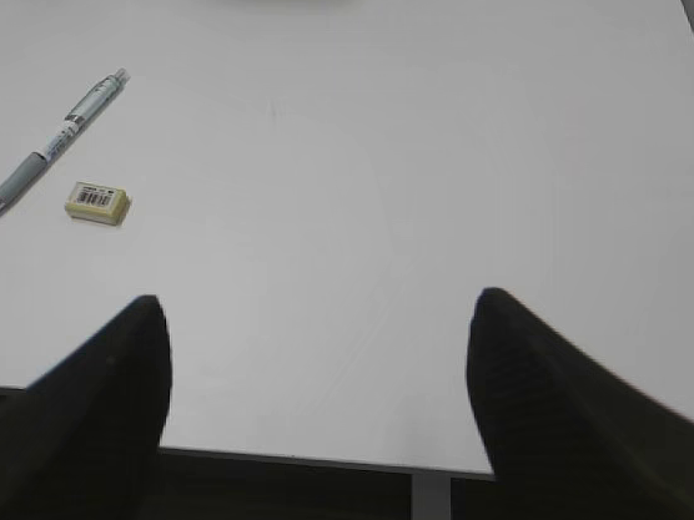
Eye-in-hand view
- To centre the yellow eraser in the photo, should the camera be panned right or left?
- Left.
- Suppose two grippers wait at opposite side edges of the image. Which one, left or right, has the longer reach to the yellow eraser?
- Right.
